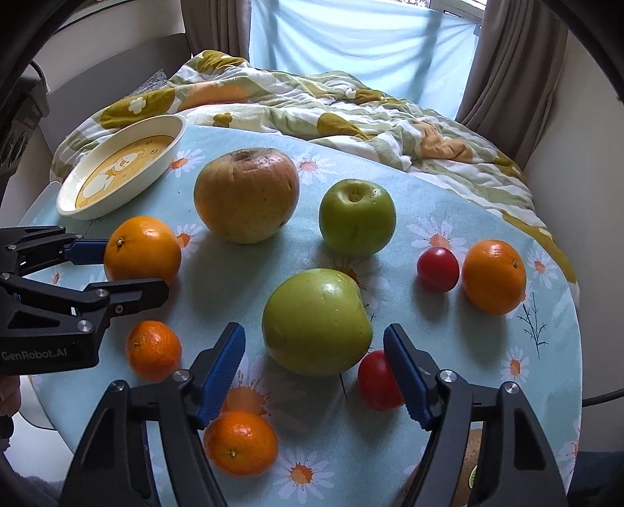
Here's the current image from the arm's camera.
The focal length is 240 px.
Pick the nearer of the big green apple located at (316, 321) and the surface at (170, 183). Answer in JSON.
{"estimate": "big green apple located at (316, 321)"}
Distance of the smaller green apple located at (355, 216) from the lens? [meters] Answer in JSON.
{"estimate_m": 0.137}
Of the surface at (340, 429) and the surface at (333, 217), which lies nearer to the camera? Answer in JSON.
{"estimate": "surface at (340, 429)"}
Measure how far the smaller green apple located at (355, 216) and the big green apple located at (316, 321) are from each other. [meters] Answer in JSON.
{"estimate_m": 0.070}
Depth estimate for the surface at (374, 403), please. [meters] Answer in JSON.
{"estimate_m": 0.108}
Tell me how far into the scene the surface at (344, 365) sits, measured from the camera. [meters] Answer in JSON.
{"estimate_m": 0.100}
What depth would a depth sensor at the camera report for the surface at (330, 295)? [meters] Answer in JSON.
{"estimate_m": 0.102}
